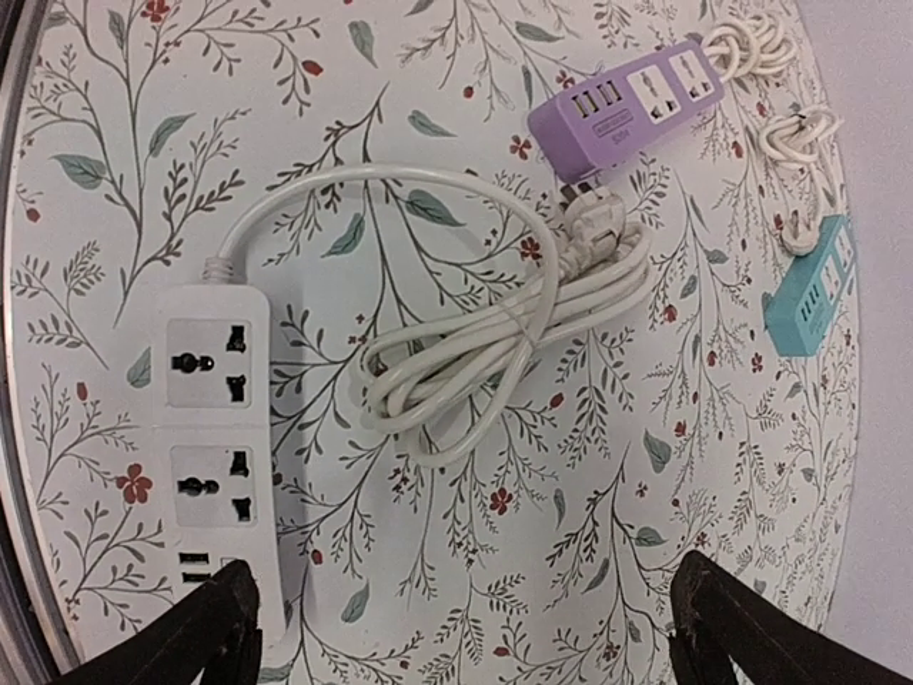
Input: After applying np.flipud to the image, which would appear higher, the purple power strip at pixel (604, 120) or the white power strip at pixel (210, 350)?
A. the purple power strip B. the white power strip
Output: B. the white power strip
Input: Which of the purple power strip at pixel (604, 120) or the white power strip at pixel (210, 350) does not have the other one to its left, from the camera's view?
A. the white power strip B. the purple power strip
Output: A. the white power strip
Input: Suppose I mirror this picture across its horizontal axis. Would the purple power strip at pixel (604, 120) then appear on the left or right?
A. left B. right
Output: B. right
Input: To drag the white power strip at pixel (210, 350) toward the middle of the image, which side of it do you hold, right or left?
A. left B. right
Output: B. right
